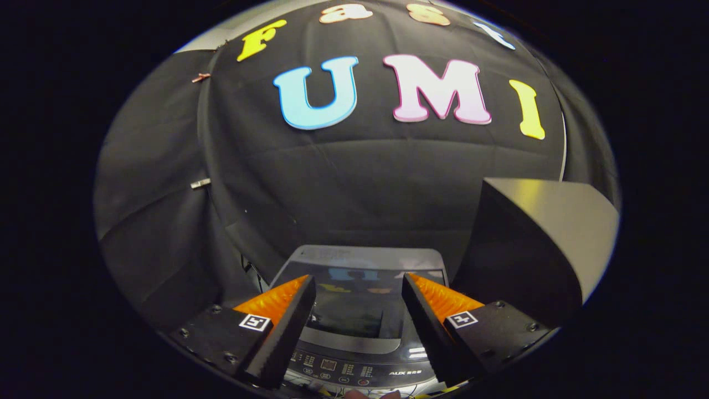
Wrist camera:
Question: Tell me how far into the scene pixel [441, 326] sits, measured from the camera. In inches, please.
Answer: 2.7 inches

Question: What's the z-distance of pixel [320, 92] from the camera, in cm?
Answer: 47.9 centimetres

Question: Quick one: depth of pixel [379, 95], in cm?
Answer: 47.0 centimetres

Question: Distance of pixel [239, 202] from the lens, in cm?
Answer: 74.6 centimetres

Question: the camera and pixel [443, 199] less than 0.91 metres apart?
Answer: yes

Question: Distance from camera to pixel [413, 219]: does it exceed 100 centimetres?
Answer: no

